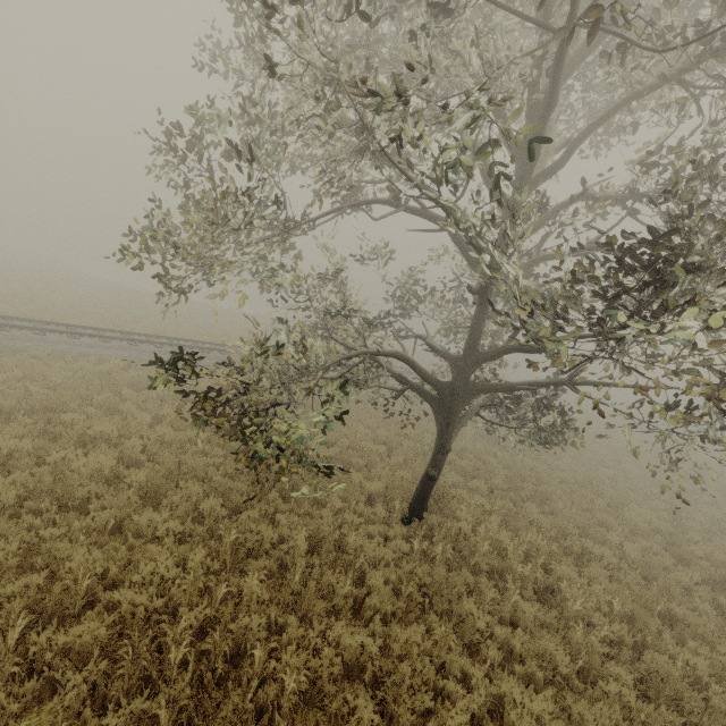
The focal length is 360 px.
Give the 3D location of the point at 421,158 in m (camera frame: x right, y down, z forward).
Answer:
(0.63, -2.21, 3.92)

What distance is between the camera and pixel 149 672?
4109 millimetres

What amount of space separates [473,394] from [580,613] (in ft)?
15.5

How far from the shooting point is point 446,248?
12180 millimetres

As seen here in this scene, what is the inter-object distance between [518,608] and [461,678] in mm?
2114

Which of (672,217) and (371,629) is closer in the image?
(672,217)

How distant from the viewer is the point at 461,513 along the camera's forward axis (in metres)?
9.54

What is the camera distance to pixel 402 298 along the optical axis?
1191 centimetres

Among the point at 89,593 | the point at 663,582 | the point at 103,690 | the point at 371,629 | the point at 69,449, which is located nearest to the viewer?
the point at 103,690

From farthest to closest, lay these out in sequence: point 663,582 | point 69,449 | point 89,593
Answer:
point 663,582, point 69,449, point 89,593

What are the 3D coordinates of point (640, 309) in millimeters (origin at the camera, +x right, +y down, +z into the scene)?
(3537, -687, 4629)

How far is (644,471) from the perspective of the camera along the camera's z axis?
20375mm

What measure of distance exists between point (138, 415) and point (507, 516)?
1101 centimetres

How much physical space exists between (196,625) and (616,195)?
450 inches

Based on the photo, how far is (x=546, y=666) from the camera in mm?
5965

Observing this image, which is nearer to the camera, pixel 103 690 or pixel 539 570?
pixel 103 690

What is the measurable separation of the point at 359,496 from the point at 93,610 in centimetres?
582

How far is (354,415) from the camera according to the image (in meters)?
16.3

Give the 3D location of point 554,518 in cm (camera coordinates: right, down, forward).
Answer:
(599, 489, 1138)

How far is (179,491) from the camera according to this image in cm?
771

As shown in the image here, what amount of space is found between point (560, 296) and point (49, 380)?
14.4m

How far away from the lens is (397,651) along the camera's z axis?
5082 millimetres

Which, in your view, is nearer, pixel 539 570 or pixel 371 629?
pixel 371 629
